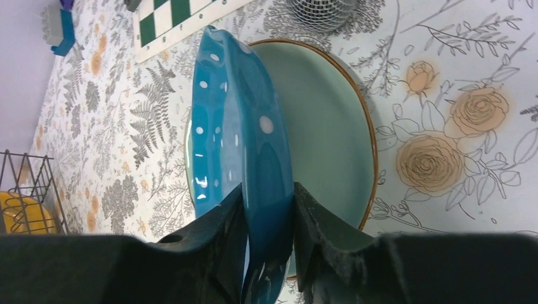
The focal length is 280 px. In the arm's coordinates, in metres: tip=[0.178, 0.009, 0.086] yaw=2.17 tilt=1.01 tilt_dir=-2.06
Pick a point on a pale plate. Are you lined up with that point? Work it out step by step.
Pale plate: pixel (323, 126)
Spot straight below the gripper: (328, 177)
Offset right in the image ≈ -0.004 m
Offset up in the image ≈ 0.038 m
Image right, in the arm's axes = (cos(yaw), sin(yaw)) = (cos(2.17), sin(2.17)) = (-0.564, 0.826)
Image up, in the arm's axes = (-sin(yaw), cos(yaw)) = (-0.826, -0.564)
Move = offset right · image right + offset up · image up = -0.004 · (-0.564, 0.826) + 0.038 · (-0.826, -0.564) = (-0.029, -0.025) m
Target = tip + move = (0.178, 0.009) + (-0.029, -0.025) = (0.149, -0.016) m
Length of the move = √((-0.029)² + (-0.025)²) = 0.038 m
Lined up (within 0.02 m)? 0.038 ≥ 0.02, so no
